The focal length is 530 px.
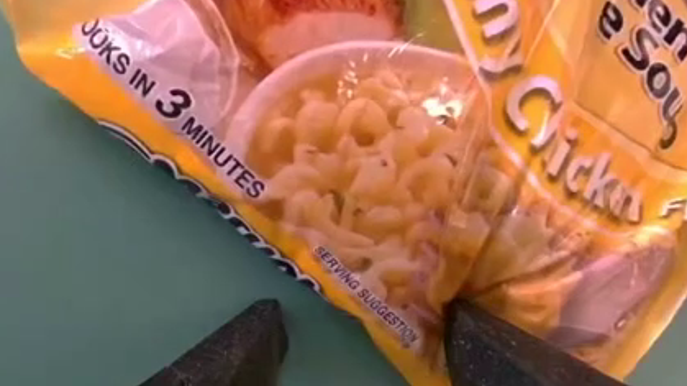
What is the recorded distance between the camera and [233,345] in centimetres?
8.0

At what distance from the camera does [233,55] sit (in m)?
0.081

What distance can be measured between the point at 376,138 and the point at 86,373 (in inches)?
2.42

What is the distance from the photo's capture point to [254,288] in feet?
0.308

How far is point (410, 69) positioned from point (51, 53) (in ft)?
0.176

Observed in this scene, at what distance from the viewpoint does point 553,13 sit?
0.091 m

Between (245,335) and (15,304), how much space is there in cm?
3.7

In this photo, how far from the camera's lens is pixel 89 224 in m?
0.086

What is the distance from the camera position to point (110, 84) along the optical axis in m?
0.076

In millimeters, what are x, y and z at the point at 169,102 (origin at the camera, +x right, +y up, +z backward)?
(-26, 13, -78)

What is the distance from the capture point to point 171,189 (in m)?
0.090

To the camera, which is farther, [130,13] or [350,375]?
[350,375]

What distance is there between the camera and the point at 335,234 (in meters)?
0.086

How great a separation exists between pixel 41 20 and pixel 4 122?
0.72 inches

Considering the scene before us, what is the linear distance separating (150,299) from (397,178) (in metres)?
0.047

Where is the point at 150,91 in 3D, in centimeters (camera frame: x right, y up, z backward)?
(-2.8, 1.5, -7.7)

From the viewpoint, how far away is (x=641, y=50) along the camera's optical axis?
3.85 inches

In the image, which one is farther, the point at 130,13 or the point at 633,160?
the point at 633,160

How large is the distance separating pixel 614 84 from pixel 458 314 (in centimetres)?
4.9

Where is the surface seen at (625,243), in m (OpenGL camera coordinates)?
(0.051, -0.009, -0.098)
